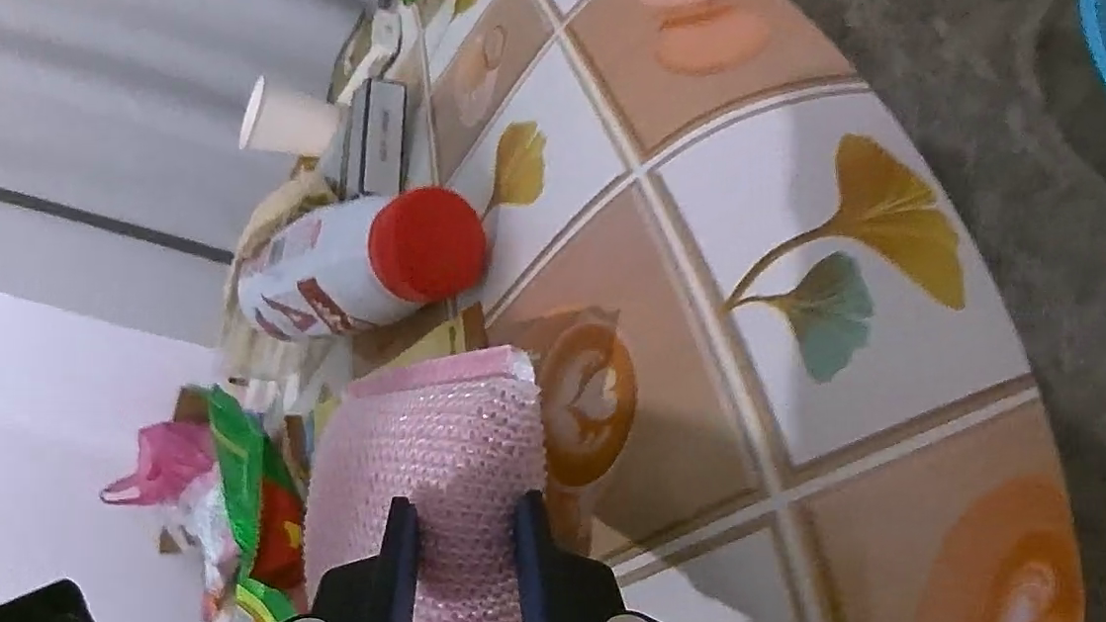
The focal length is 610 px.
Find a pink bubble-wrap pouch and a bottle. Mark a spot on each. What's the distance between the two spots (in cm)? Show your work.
Pink bubble-wrap pouch: pixel (448, 434), depth ≈ 12.7 cm
Bottle: pixel (344, 269), depth ≈ 21.8 cm
Offset in the image plane ≈ 6.4 cm
Depth offset = 21.8 - 12.7 = 9.1 cm
Distance = sqrt(offset in the image plane^2 + depth offset^2) = sqrt(6.4^2 + 9.1^2) = 11.1 cm
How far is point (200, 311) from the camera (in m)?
1.520
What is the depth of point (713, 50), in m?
0.150
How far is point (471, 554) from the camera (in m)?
0.119
